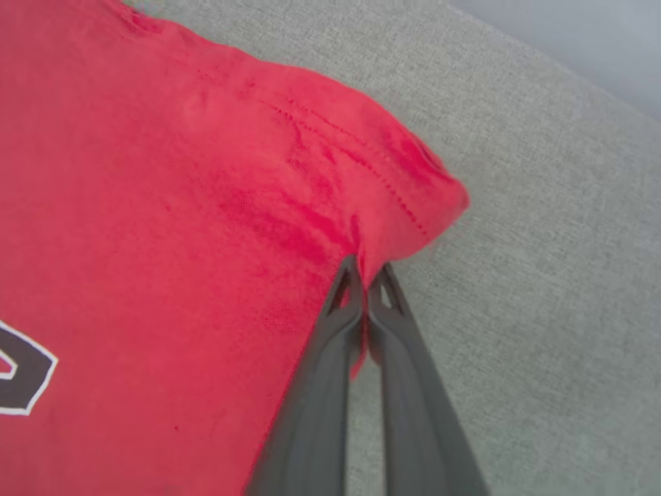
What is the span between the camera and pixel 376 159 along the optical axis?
148 millimetres

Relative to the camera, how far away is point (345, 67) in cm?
16.4

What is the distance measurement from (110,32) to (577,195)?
0.797 ft

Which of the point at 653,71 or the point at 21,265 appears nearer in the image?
the point at 21,265

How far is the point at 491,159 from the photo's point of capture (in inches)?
6.22

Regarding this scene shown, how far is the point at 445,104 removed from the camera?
162 mm

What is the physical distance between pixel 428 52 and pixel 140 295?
18.1 cm

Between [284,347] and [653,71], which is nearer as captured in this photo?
[284,347]

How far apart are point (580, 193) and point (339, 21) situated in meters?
0.15

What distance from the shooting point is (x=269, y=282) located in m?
0.15

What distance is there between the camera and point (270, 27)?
16.8 cm

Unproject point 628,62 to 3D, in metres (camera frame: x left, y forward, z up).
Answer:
(-0.287, 0.287, 0.180)

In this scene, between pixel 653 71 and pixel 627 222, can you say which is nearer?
pixel 627 222

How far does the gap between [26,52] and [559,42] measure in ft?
1.37

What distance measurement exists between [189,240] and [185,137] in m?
0.05

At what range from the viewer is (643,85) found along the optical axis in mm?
298

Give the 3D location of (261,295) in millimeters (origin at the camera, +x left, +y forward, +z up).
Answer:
(30, 151, -20)

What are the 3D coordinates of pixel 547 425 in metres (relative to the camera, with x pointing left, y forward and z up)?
(-0.101, 0.146, -0.083)

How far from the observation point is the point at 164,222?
0.509 feet

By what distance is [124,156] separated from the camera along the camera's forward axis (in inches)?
6.25

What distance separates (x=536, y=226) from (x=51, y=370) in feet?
0.75
